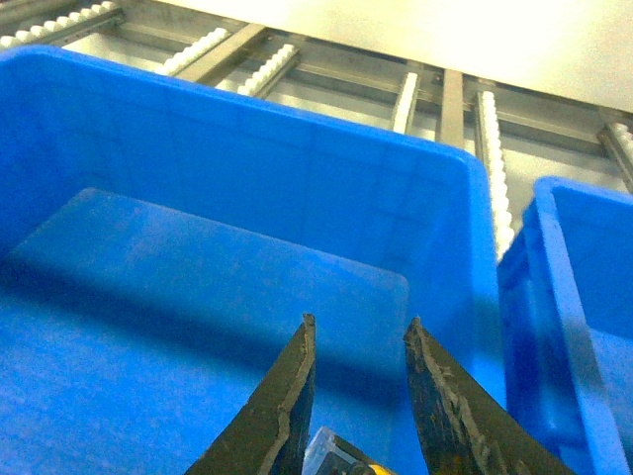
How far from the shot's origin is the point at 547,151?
0.898m

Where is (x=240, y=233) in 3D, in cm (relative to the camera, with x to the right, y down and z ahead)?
(-9.5, -1.6, 44.5)

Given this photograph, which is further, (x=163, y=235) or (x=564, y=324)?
(x=163, y=235)

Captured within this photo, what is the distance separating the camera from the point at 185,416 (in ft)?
1.036

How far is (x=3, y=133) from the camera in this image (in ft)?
1.145

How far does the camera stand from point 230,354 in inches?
14.00

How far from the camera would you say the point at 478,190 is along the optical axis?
0.978 feet

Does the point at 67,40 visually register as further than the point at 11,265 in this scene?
Yes

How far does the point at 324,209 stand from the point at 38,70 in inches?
11.41

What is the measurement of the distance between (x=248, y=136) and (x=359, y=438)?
0.273 meters

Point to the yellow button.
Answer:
(341, 457)

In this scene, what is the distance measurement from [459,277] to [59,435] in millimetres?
312

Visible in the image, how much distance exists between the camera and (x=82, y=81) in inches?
14.18

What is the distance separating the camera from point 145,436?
30.2 cm

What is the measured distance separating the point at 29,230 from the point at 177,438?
0.893 feet

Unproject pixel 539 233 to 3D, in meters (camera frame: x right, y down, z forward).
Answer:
(0.157, -0.011, 0.291)

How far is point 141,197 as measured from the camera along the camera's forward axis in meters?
0.454

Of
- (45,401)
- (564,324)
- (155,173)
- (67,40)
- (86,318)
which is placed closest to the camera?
(564,324)
